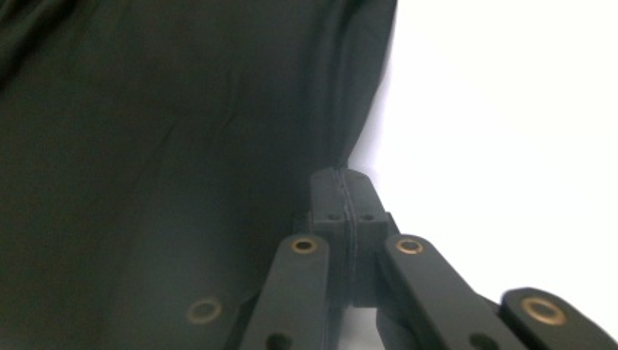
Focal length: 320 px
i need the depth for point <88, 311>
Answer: 9.7 cm
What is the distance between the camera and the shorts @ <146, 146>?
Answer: 13.2 cm
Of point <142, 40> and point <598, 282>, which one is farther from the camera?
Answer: point <142, 40>
